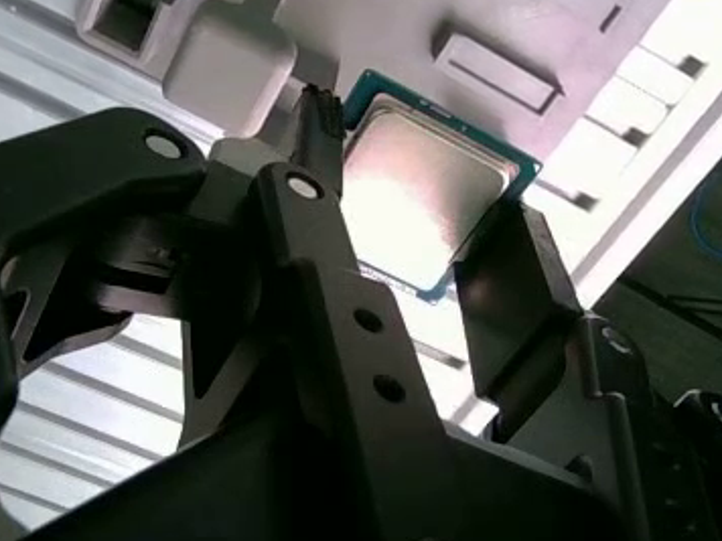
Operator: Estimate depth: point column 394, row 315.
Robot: about 9.6 centimetres
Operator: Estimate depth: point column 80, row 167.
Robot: about 9.8 centimetres
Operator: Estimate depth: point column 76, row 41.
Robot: about 35.9 centimetres
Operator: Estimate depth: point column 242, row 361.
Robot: about 10.6 centimetres
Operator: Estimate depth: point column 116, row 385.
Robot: about 47.6 centimetres
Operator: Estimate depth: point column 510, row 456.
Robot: about 9.4 centimetres
